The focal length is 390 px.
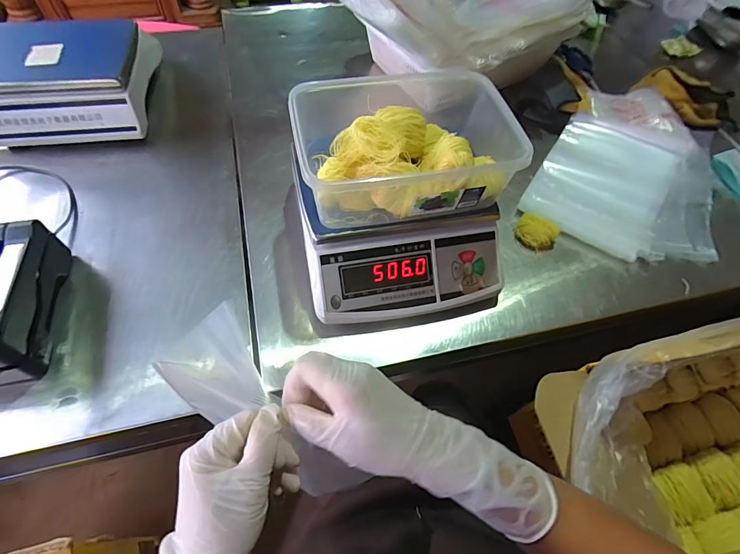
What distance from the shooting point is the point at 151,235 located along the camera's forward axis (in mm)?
629

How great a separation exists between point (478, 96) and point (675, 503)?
0.61 metres

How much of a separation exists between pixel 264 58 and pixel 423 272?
0.68 meters

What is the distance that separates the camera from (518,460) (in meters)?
0.30

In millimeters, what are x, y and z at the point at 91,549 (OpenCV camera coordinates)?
(-317, 309, 448)

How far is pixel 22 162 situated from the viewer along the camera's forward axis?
70.2 cm

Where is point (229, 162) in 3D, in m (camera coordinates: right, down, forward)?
(-0.257, -0.210, 0.722)

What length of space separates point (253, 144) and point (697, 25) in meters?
1.27

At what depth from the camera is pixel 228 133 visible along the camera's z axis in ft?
2.53

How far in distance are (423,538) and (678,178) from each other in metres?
0.74

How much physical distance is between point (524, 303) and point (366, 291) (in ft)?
0.81

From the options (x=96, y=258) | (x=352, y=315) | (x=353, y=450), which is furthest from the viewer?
(x=96, y=258)

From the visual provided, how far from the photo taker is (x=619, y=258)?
0.64 m

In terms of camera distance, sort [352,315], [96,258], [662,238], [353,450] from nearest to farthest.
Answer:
[353,450] → [352,315] → [96,258] → [662,238]

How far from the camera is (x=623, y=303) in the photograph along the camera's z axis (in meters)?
0.62

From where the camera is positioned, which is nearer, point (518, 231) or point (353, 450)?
point (353, 450)

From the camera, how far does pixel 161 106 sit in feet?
2.66

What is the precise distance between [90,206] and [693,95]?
4.020 ft

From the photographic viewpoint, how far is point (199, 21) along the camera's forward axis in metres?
1.83

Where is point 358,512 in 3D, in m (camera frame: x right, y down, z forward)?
(-0.013, 0.265, 0.445)

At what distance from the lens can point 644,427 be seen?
533mm

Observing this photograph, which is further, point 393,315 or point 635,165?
point 635,165

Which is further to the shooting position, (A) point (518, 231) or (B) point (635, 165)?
(B) point (635, 165)
